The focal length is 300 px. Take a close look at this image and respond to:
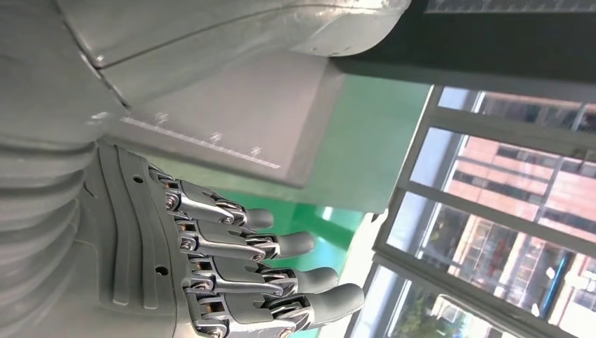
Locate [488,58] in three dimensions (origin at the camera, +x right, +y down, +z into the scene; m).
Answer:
(0.150, -0.090, 0.236)

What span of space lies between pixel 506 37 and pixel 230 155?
0.784 feet

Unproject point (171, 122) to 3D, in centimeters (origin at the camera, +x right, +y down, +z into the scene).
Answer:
(-9.2, -3.7, 22.0)

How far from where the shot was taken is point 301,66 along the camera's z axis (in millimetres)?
300

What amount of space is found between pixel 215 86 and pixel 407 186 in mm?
2194

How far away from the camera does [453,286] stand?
1967 mm

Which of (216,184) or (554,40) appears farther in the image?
(216,184)

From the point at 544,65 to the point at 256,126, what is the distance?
226 millimetres

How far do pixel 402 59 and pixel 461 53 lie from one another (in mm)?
48

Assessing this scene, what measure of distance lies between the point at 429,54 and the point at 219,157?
20.3 cm

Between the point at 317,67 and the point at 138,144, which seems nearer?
the point at 138,144

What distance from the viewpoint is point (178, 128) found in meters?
0.225

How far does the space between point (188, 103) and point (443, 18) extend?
22.5cm

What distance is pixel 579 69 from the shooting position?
0.202 meters

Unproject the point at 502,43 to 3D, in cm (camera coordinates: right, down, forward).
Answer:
(15.8, -10.0, 23.1)

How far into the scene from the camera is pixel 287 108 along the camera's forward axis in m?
0.301

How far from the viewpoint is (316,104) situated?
1.084 ft

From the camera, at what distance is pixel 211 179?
0.935 ft

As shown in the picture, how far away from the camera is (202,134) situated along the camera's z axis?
0.793ft

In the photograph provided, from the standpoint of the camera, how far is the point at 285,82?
0.290 metres
